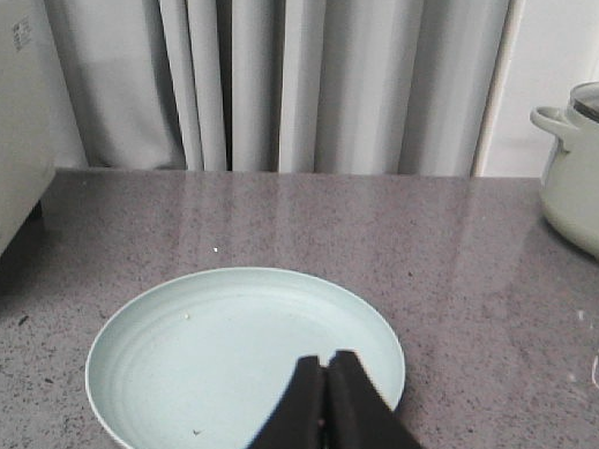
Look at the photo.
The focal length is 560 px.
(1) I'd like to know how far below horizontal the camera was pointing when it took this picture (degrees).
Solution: About 27 deg
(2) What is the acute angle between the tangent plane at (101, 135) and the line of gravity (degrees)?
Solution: About 1 deg
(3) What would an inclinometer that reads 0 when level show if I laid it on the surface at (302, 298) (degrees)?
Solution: About 44 deg
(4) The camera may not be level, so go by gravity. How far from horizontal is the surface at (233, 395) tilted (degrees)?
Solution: About 0 deg
